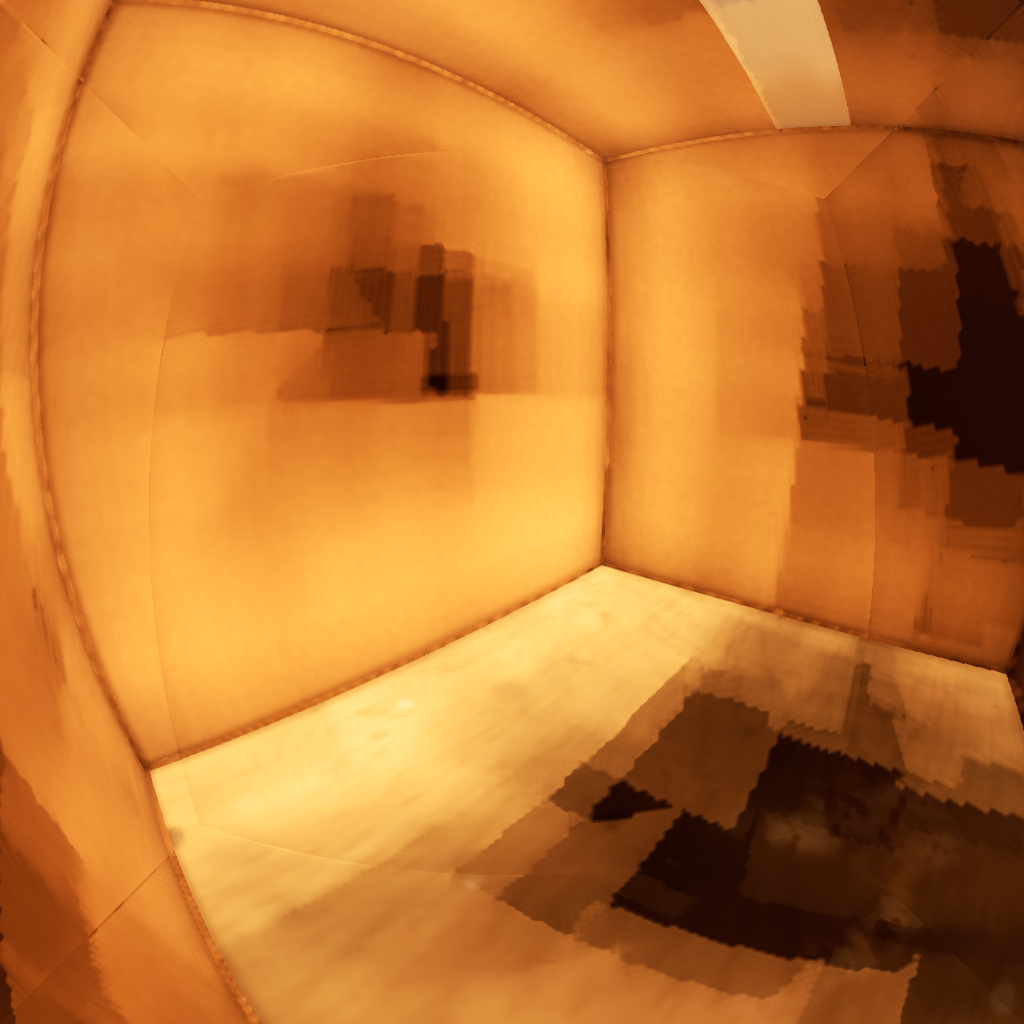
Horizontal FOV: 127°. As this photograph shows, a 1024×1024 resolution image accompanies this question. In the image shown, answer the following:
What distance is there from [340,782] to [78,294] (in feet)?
0.610

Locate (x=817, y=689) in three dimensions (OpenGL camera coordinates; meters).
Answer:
(0.145, -0.085, -0.176)

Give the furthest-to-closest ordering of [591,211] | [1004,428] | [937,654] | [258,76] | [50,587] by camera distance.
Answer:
1. [591,211]
2. [937,654]
3. [1004,428]
4. [258,76]
5. [50,587]

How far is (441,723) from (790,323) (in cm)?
26.9

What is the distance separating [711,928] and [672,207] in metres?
0.348

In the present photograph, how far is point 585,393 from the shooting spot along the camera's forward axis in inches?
11.27

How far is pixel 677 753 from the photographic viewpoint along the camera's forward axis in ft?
0.497

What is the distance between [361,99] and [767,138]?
227 millimetres

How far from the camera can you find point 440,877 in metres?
0.103

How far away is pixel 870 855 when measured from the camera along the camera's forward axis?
86 mm

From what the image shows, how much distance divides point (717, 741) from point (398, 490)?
170 millimetres

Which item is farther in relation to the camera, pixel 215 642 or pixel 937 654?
pixel 937 654

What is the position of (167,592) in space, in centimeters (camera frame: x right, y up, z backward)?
(-12.0, -2.8, -12.8)

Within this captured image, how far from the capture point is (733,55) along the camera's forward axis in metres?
0.121

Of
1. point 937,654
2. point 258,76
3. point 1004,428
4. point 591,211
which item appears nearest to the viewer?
point 258,76

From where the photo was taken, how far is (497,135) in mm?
190

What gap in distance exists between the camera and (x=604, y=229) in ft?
0.894

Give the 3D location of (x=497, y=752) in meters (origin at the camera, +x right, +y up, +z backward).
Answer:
(-0.005, -0.090, -0.158)

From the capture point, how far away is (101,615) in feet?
0.359

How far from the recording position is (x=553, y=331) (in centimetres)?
25.3

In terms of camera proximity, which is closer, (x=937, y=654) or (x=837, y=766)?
(x=837, y=766)

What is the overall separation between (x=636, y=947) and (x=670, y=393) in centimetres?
28.0

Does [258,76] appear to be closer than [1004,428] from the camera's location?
Yes
